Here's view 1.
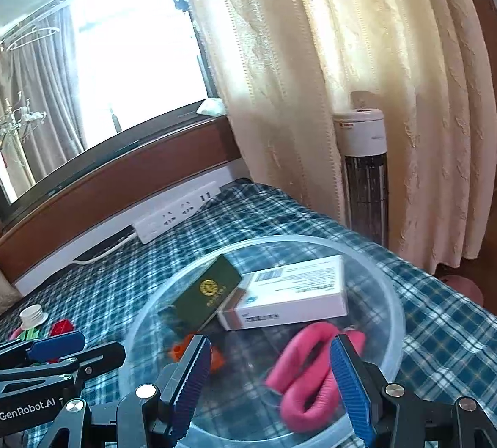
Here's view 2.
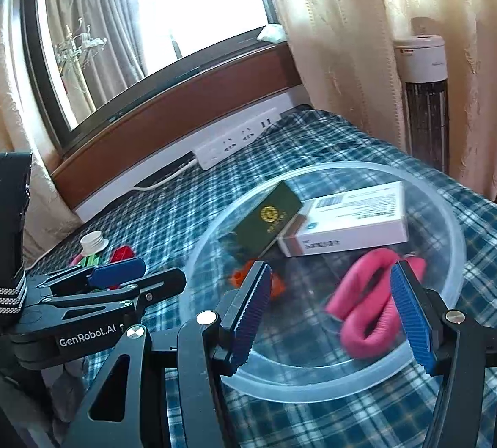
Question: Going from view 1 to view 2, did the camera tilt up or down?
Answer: down

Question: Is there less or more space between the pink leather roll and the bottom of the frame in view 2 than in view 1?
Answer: more

